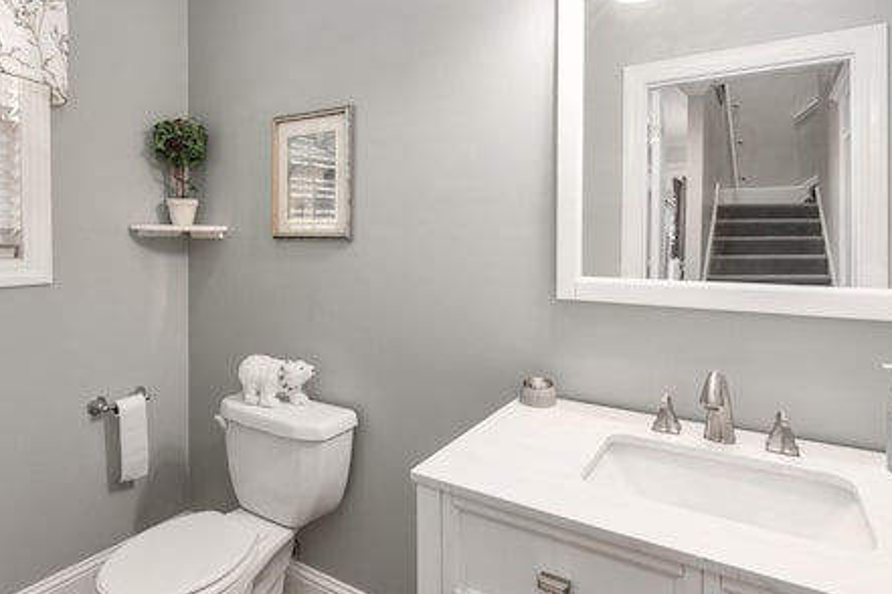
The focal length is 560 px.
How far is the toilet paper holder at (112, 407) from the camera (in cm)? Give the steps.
Opposite edges: (86, 410), (150, 394)
True size ≈ 22.7 cm
Apparent size = √((150 - 86)² + (410 - 394)²) = 66 px
Depth = focal length × true size / apparent size = 560 × 22.7 / 66 = 192.6 cm
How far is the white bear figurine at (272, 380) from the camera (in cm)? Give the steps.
Opposite edges: (237, 374), (314, 374)
True size ≈ 24.2 cm
Apparent size = 314 - 237 = 77 px
Depth = focal length × true size / apparent size = 560 × 24.2 / 77 = 176.0 cm
